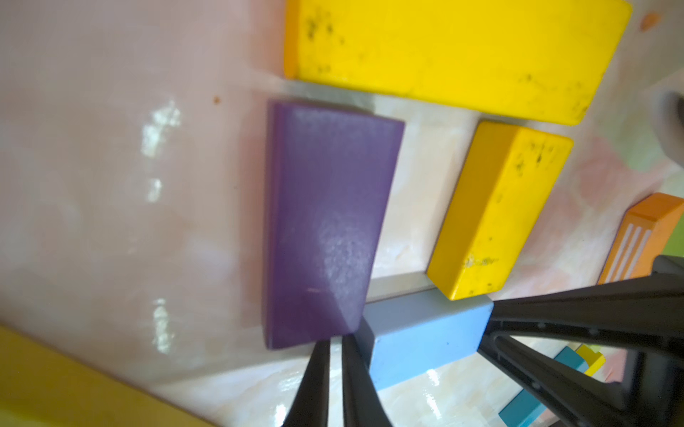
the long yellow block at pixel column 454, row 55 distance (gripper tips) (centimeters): 9.6
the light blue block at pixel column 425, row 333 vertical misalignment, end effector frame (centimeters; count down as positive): -1.1
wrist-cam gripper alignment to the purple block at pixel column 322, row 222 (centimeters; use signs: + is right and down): (-0.4, -6.1)
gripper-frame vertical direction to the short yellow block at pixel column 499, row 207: up
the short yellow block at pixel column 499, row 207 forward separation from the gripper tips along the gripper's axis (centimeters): 0.7
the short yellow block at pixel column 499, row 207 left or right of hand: right
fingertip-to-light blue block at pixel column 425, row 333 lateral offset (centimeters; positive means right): 3.2
